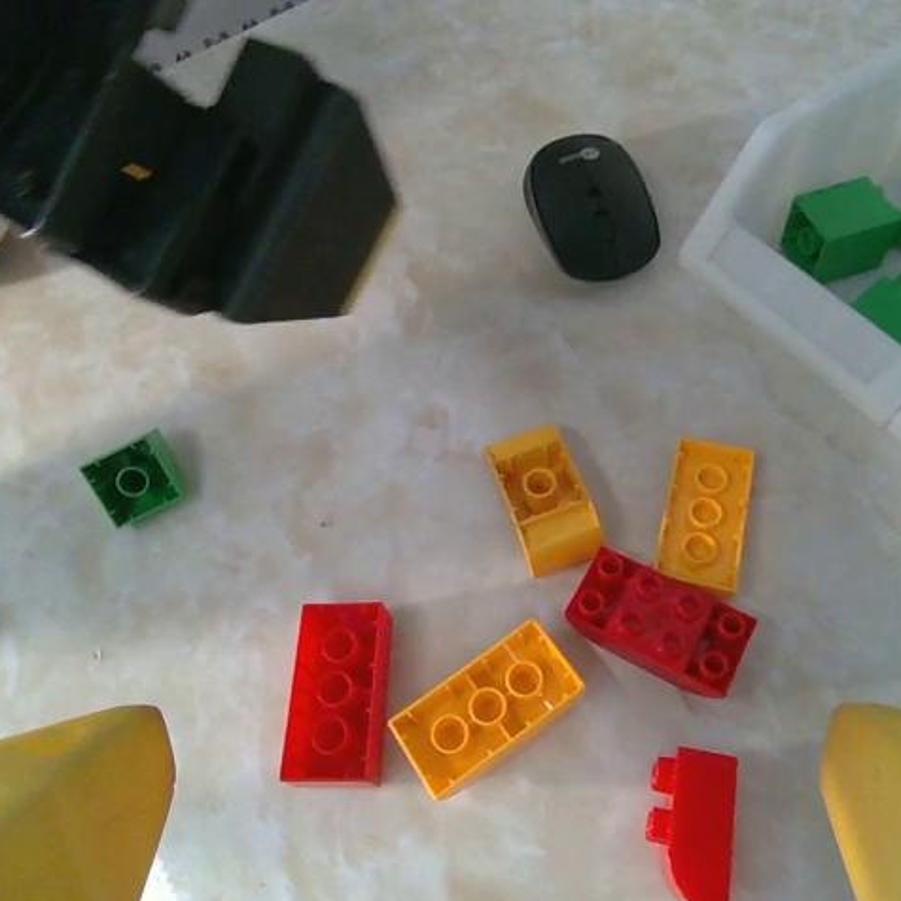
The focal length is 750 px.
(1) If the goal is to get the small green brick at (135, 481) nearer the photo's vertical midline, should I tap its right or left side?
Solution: left
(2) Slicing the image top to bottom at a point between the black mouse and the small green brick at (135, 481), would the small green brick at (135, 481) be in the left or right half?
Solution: left
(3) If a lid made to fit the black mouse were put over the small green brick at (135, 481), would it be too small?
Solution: no
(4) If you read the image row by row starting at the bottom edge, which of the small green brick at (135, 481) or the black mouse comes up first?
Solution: the small green brick
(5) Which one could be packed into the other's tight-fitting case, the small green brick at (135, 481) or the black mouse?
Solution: the small green brick
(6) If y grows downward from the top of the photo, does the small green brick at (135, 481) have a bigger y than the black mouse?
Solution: yes
